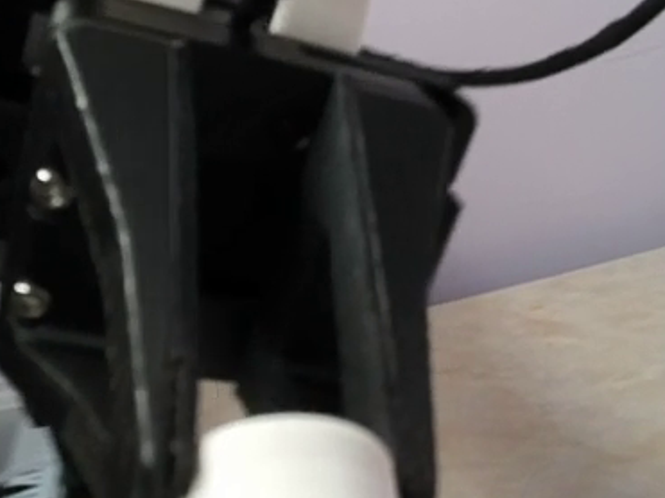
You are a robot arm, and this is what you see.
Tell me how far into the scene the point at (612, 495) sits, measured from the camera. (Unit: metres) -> 0.522
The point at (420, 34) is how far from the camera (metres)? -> 0.783
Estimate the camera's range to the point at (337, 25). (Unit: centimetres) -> 17.5
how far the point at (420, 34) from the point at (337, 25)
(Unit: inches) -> 24.8
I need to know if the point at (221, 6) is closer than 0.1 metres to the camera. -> no
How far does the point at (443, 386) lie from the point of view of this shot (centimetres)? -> 67.7
